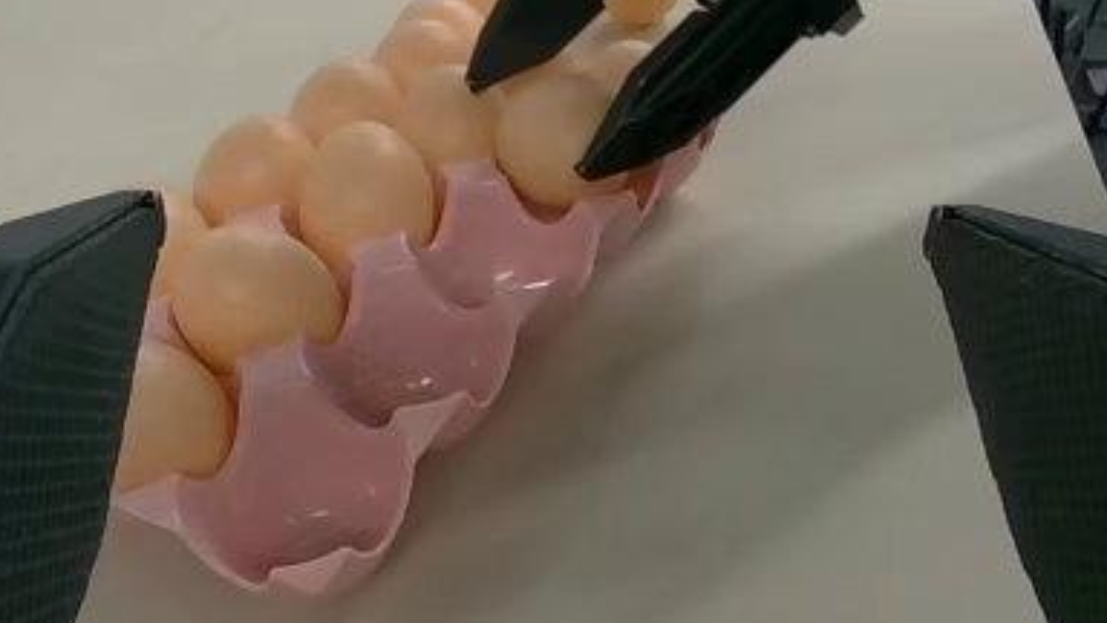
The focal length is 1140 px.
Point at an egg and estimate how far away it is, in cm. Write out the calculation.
Pixel: (252, 289)
Endpoints: (173, 316), (324, 269)
Span in the image = √((324 − 173)² + (316 − 269)²) = 158 px
Real span ≈ 3.4 cm
Distance = focal length × real span / span in the image = 1140 × 3.4 / 158 = 24.5 cm
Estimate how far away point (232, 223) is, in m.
0.269
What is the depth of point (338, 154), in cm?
27.2
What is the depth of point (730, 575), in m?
0.231
